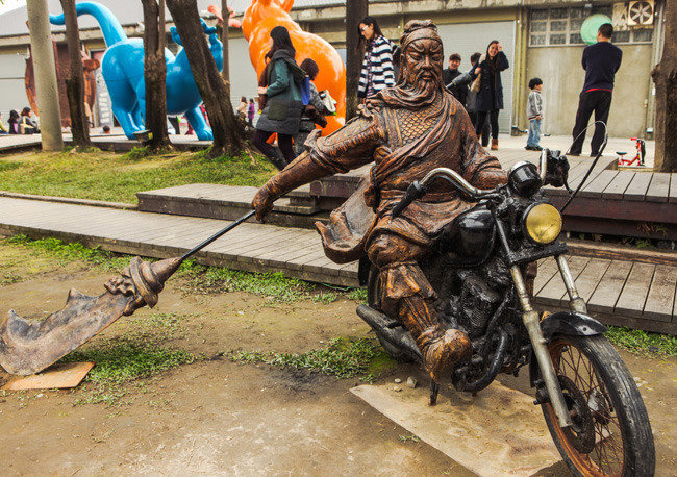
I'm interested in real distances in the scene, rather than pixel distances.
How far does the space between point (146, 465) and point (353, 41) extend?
7.52m

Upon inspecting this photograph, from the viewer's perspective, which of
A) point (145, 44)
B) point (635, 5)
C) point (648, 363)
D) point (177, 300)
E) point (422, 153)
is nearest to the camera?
point (422, 153)

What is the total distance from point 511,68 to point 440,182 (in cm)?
1901

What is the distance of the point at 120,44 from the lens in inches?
586

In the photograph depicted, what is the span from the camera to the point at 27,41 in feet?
97.7

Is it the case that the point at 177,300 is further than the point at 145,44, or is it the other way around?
the point at 145,44

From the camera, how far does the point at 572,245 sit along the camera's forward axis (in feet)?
16.4

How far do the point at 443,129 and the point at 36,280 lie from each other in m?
4.35

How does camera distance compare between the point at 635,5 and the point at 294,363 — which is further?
the point at 635,5

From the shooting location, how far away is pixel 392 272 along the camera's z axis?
2.68m

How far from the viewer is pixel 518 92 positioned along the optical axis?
20.3 m

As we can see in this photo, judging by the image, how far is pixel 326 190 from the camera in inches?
241

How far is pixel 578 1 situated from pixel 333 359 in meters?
18.8

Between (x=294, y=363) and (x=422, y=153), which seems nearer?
(x=422, y=153)

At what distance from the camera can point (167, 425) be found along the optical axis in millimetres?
2908

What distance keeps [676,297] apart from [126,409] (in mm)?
3539

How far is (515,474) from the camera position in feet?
7.95

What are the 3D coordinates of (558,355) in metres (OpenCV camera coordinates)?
(0.91, 0.49, 2.42)

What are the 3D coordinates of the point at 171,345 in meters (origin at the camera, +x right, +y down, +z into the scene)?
(-1.12, 0.72, 3.92)

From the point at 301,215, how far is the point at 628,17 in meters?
16.7

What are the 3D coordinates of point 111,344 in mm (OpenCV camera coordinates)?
(-1521, 710, 3924)

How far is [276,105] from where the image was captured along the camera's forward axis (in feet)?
23.7

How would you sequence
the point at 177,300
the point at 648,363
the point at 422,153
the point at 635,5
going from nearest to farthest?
the point at 422,153 < the point at 648,363 < the point at 177,300 < the point at 635,5
